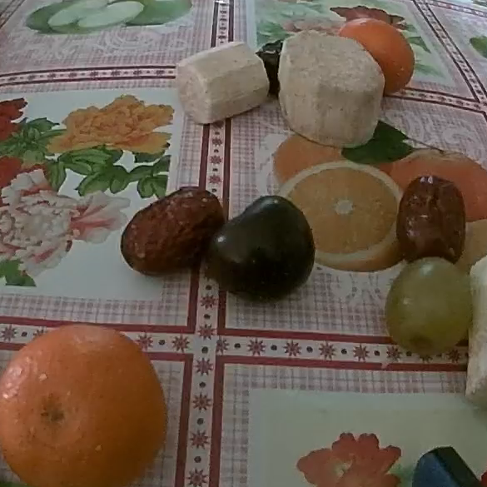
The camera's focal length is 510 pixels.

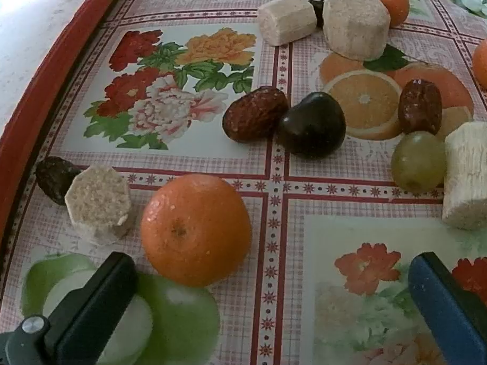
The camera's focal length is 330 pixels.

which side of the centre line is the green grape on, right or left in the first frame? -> Right.
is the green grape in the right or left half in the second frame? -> Right.
